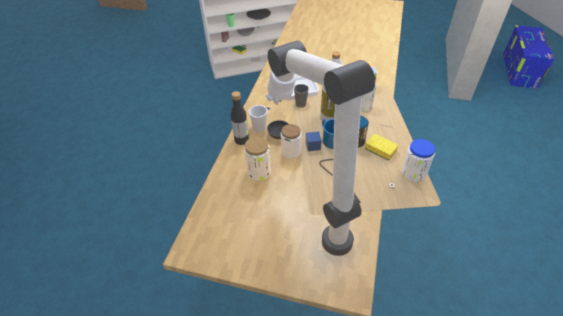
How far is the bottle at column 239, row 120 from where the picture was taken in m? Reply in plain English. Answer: The bottle at column 239, row 120 sits about 1.46 meters away.
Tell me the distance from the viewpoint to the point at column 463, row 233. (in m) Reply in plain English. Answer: 2.14 meters or so.
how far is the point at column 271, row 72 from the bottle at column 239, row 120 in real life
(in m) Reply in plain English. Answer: About 0.41 meters apart.
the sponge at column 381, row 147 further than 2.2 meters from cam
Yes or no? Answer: no
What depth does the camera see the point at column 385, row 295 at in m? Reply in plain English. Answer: Its depth is about 1.91 meters.
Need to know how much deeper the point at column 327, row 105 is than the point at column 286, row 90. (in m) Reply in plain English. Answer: Around 0.45 meters, I think.
